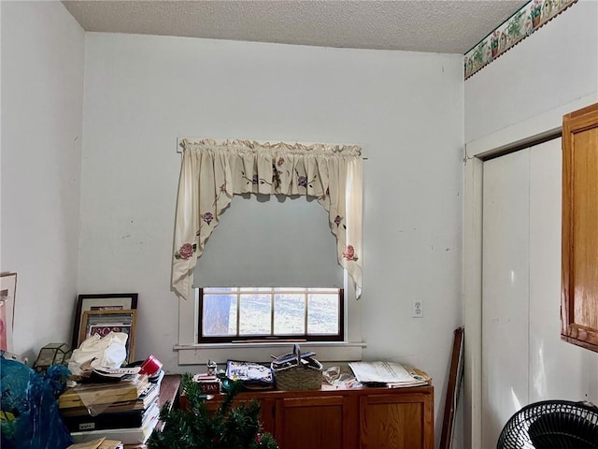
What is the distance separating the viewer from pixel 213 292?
7.43ft

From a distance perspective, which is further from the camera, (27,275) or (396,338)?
(396,338)

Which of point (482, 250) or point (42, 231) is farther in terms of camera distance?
point (482, 250)

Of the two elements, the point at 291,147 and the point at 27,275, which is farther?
the point at 291,147

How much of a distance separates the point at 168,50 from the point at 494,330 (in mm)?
2382

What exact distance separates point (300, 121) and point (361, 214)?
0.65m

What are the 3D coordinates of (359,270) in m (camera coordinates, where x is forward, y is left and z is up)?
(2.25, -0.35, -0.27)

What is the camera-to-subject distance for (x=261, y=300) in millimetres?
2305

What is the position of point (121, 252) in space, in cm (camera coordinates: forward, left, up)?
(215, 98, -15)

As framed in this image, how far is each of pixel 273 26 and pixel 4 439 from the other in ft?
6.70

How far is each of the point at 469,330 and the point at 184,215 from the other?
176 cm

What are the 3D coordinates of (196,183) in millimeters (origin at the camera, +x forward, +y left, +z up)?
(2180, 569, 226)

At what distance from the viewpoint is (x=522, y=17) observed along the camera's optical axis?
74.1 inches

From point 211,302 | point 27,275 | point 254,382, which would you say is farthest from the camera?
point 211,302

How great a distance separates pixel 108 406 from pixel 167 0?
1772mm

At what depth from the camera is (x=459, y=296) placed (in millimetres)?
2373

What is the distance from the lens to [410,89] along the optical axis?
237cm

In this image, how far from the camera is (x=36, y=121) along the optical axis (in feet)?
5.39

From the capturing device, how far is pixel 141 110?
2.18 m

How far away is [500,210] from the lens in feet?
6.93

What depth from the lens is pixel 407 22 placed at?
2027mm

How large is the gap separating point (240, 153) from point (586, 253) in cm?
164

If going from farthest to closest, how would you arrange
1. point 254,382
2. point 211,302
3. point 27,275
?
point 211,302, point 254,382, point 27,275
